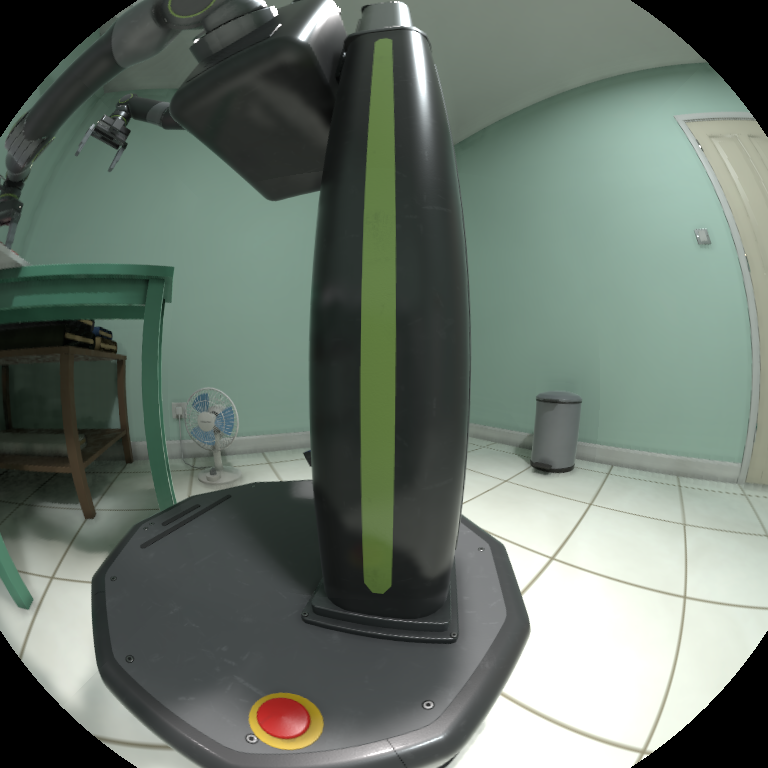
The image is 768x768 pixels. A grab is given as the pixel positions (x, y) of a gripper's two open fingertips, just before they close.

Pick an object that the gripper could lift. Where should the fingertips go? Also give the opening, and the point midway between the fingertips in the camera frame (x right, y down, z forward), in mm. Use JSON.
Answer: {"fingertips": [[247, 737], [322, 702]], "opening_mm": 58, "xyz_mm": [-60, 204, 64]}

